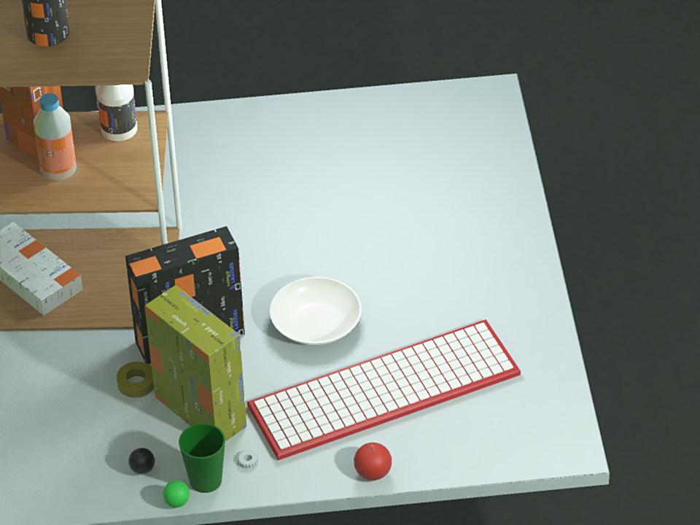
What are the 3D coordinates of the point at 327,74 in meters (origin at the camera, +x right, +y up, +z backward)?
(-0.051, 0.419, -5.906)

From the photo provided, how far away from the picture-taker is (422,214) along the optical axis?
182.90 inches

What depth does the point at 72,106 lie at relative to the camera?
5.851 m

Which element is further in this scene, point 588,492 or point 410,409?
point 588,492

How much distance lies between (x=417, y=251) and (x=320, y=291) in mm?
198

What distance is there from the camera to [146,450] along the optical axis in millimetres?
4223

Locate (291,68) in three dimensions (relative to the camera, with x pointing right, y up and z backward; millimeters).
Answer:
(-131, 432, -5921)

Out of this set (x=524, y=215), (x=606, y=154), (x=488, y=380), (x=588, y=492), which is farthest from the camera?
(x=606, y=154)

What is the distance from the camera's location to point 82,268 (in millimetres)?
4564

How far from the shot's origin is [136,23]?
4.174 meters

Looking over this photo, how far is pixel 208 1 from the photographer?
6093mm

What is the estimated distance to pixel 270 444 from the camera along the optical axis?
4.270 meters

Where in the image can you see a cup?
[203, 456]

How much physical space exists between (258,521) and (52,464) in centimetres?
82.5

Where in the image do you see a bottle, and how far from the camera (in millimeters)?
(117,111), 4340 millimeters

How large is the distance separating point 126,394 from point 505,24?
1.956 meters

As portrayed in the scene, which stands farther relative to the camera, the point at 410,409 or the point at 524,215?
the point at 524,215

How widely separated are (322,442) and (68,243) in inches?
25.42

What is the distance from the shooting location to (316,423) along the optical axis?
14.066 ft
